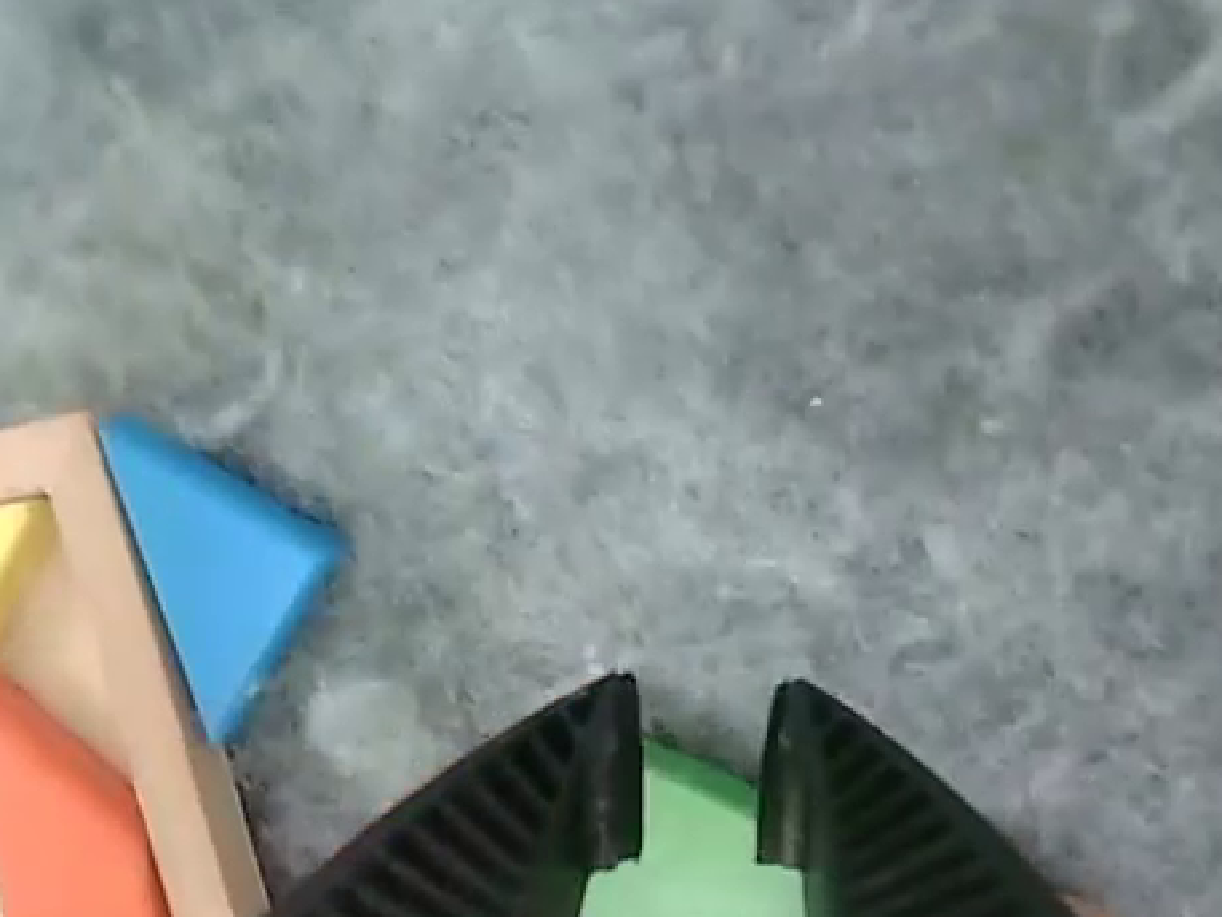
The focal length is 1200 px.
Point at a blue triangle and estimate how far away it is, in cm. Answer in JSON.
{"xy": [236, 565], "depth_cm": 16.6}
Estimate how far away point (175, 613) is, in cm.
16.8
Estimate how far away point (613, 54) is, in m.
0.152
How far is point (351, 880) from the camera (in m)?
0.096
